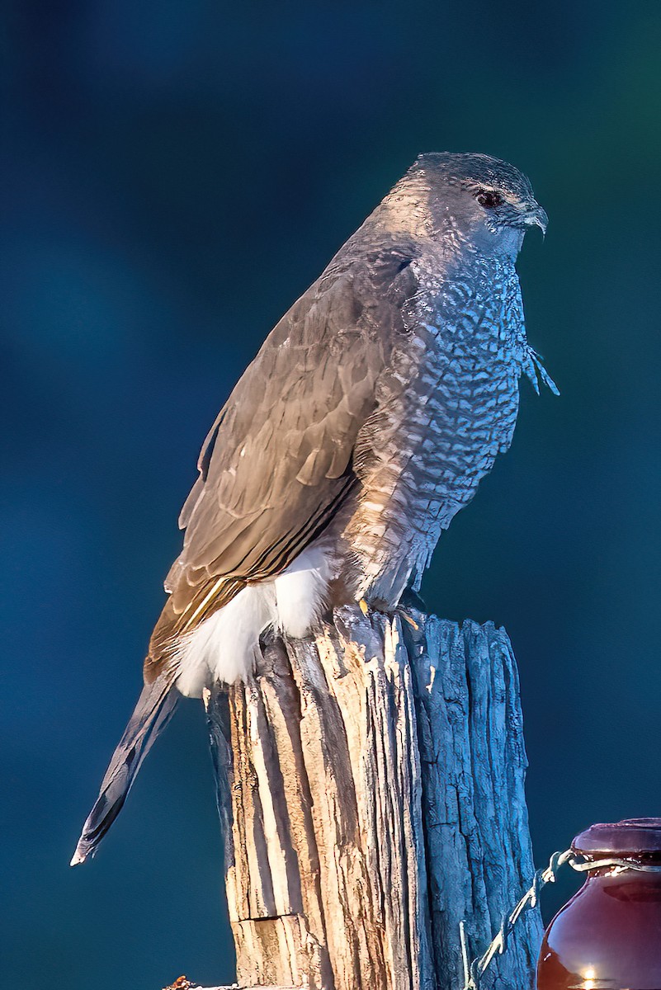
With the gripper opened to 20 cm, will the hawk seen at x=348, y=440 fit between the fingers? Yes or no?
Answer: Yes.
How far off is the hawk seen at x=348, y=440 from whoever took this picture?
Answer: From where the picture was taken, the hawk seen at x=348, y=440 is about 28.3 in away.
